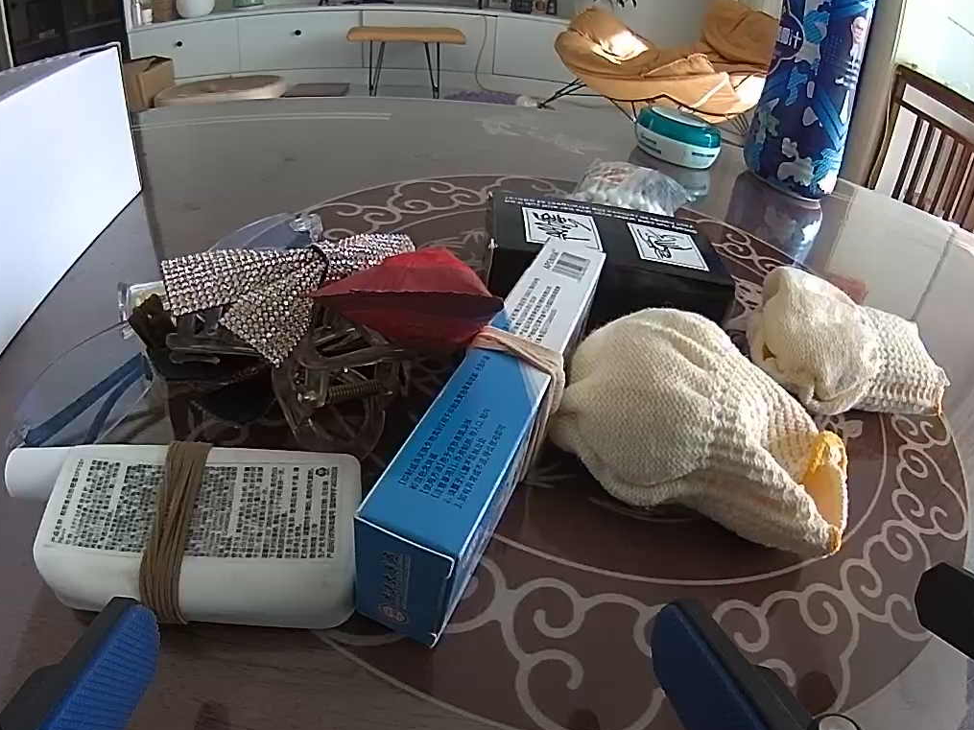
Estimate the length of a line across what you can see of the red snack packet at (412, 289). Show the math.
Real span ≈ 2.4 cm
Endpoints: (386, 337), (437, 247)
Span in pixels = √((437 − 386)² + (337 − 247)²) = 103 px
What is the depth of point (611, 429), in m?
0.138
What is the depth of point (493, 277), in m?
0.199
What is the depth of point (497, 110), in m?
0.428
